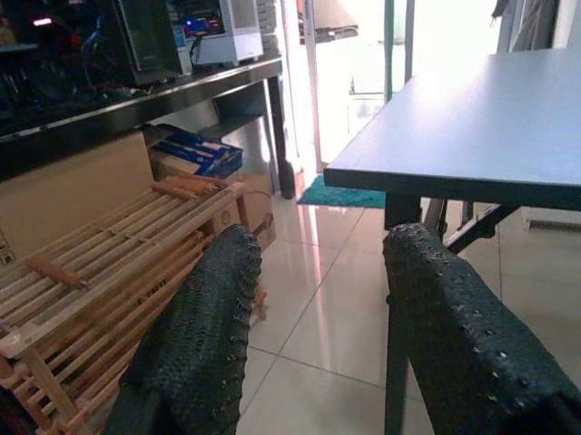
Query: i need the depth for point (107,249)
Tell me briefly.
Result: Roughly 0.767 m from the viewpoint.
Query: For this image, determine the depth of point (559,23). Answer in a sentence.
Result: I'd estimate 1.182 m.
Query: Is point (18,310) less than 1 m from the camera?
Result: Yep
